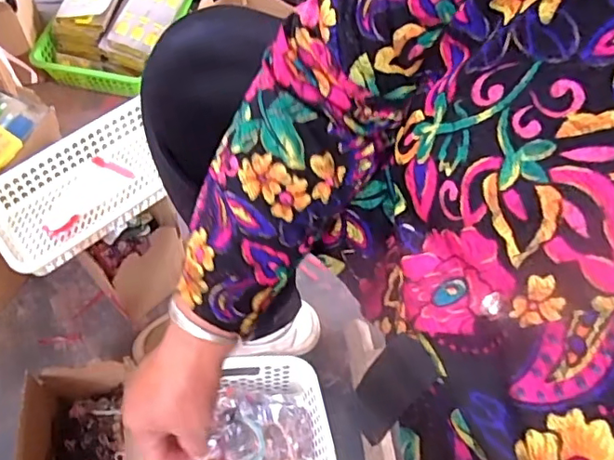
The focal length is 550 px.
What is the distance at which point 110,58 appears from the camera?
0.951m

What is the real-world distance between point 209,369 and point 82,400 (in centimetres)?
35.0

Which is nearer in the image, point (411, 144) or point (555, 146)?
point (555, 146)

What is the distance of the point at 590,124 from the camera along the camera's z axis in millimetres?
198

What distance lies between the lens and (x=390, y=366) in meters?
0.327

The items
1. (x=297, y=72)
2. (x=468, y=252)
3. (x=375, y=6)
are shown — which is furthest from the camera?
(x=297, y=72)

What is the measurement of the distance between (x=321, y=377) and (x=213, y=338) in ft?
1.313

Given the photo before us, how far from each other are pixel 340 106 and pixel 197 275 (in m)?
0.145

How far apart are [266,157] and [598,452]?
220 mm

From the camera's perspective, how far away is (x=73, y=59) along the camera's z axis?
0.956 m

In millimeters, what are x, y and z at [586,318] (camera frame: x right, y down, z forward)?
(89, 28, 201)

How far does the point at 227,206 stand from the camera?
359 mm

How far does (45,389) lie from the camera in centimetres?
57.7

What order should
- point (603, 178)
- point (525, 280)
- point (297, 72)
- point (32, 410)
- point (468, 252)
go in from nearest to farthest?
point (603, 178) → point (525, 280) → point (468, 252) → point (297, 72) → point (32, 410)

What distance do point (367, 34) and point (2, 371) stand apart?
2.216 feet

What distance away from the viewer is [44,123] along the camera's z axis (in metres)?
0.643

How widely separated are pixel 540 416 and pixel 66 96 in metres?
1.005

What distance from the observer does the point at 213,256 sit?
0.365m

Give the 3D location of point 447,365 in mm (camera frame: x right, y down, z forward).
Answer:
(56, 56, 249)

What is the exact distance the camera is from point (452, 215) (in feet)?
0.826

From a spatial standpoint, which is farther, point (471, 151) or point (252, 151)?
point (252, 151)

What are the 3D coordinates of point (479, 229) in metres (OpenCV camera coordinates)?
(0.068, -0.001, 0.240)

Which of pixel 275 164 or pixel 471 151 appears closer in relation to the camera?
pixel 471 151
